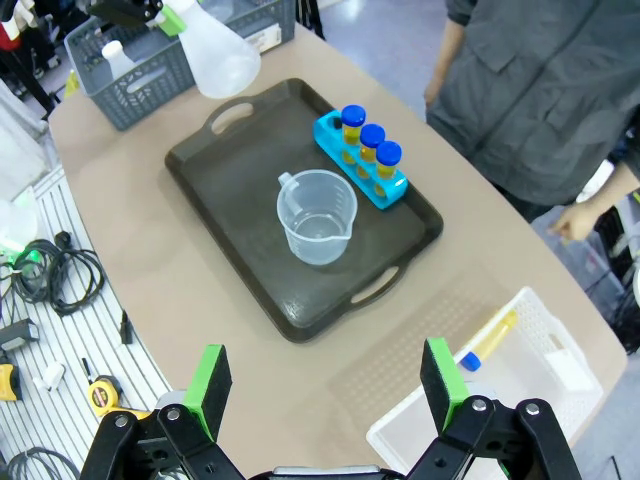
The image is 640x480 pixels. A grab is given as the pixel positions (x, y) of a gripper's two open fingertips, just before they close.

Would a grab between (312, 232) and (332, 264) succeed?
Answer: Yes

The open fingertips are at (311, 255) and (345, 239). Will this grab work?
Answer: No

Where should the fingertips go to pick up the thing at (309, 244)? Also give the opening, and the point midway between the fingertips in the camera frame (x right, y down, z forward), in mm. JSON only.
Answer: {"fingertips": [[282, 245], [355, 243]], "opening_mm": 89, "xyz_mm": [-2, -3, 442]}

